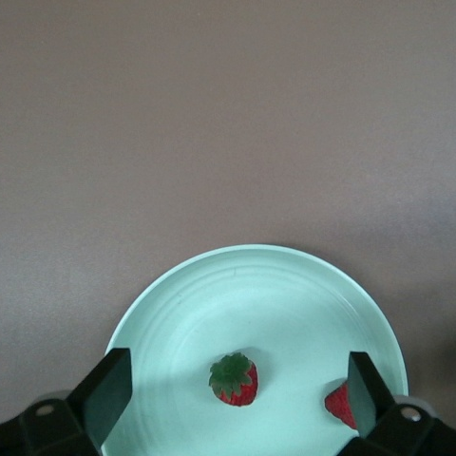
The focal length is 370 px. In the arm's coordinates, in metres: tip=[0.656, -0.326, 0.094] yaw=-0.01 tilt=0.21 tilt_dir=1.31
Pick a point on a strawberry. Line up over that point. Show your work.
Strawberry: at (234, 379)
Going straight down, the gripper lands at: (242, 336)
Offset right in the picture ~ -0.005 m
Offset up in the picture ~ -0.022 m
Picture right, in the arm's axes = (cos(yaw), sin(yaw)) = (cos(-0.01), sin(-0.01)) = (1.000, -0.010)
Picture up, in the arm's axes = (-sin(yaw), cos(yaw)) = (0.010, 1.000)
Move = offset right * picture right + offset up * picture up = -0.005 * (1.000, -0.010) + (-0.022) * (0.010, 1.000) = (-0.005, -0.022) m
New position = tip + move = (0.656, -0.326) + (-0.005, -0.022) = (0.651, -0.348) m
Distance to move = sqrt((-0.005)**2 + (-0.022)**2) = 0.023 m
Already lined up (within 0.02 m)? 0.023 >= 0.02, so no
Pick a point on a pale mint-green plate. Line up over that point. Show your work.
Pale mint-green plate: at (272, 303)
Going straight down, the gripper lands at: (242, 336)
Offset right in the picture ~ 0.022 m
Offset up in the picture ~ 0.022 m
Picture right, in the arm's axes = (cos(yaw), sin(yaw)) = (cos(-0.01), sin(-0.01)) = (1.000, -0.010)
Picture up, in the arm's axes = (-sin(yaw), cos(yaw)) = (0.010, 1.000)
Move = offset right * picture right + offset up * picture up = 0.022 * (1.000, -0.010) + 0.022 * (0.010, 1.000) = (0.022, 0.022) m
New position = tip + move = (0.656, -0.326) + (0.022, 0.022) = (0.678, -0.304) m
Distance to move = sqrt(0.022**2 + 0.022**2) = 0.031 m
Already lined up (within 0.02 m)? 0.031 >= 0.02, so no
